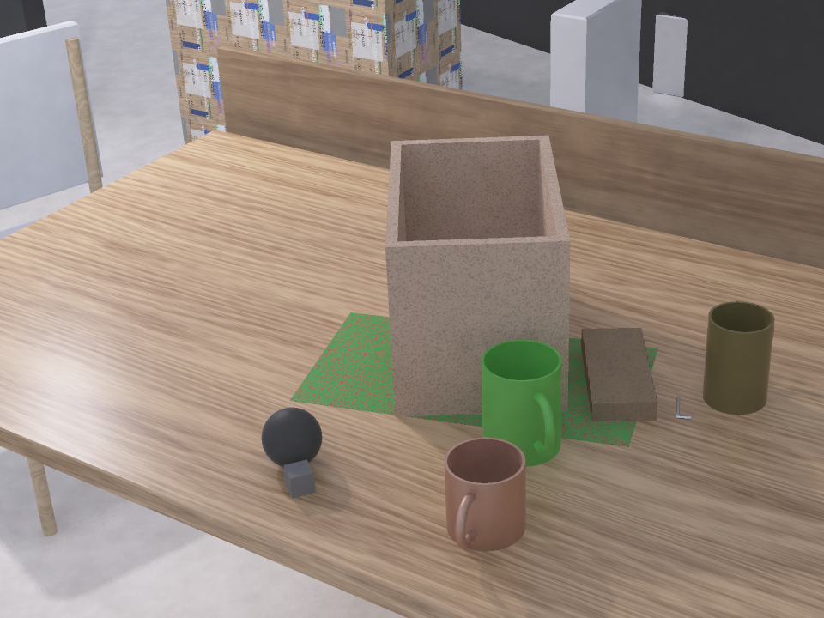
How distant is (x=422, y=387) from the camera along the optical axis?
159.0 centimetres

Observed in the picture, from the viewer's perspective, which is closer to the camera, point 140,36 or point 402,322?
point 402,322

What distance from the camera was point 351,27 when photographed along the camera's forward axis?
3.40 meters

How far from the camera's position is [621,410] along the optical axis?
5.164 feet

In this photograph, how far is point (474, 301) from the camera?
5.034 feet

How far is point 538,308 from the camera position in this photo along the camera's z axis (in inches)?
60.55

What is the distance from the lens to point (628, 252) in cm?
194.6

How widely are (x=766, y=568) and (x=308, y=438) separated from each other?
49.3cm

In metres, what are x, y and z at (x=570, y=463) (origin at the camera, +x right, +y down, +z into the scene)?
(0.173, 0.168, 1.516)

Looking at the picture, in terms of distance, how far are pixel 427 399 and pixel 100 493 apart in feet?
4.62

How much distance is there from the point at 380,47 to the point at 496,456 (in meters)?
2.10

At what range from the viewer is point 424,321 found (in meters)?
1.55

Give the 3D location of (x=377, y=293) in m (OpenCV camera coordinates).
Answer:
(-0.047, -0.021, 1.874)

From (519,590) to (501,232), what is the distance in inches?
23.72

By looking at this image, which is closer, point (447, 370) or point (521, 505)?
point (521, 505)

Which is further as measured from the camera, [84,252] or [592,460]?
[84,252]

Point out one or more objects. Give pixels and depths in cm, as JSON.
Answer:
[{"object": "ball", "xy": [291, 436], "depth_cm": 149.0}, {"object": "box", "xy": [618, 375], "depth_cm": 161.9}]

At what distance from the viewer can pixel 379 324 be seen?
70.79 inches
